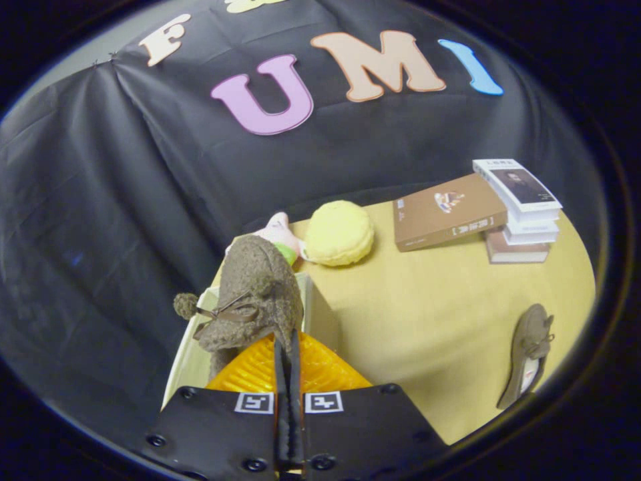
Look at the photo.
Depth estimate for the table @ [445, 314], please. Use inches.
13.2
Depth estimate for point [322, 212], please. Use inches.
20.5
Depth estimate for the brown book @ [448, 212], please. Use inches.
16.7
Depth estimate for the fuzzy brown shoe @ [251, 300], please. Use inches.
5.2
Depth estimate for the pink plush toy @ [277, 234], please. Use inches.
20.4
